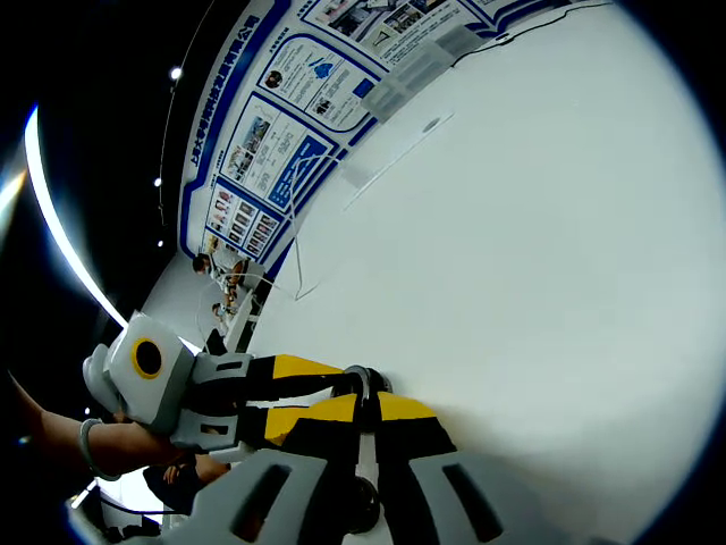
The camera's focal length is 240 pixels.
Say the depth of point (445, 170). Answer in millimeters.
about 223 mm
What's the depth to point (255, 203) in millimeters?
about 2649 mm
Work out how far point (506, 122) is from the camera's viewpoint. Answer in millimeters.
about 170 mm
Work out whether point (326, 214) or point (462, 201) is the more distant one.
point (326, 214)
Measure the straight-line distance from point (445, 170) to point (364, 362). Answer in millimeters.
about 201 mm
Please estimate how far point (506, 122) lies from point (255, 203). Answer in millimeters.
about 3015 mm
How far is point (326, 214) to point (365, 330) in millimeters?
about 504 mm
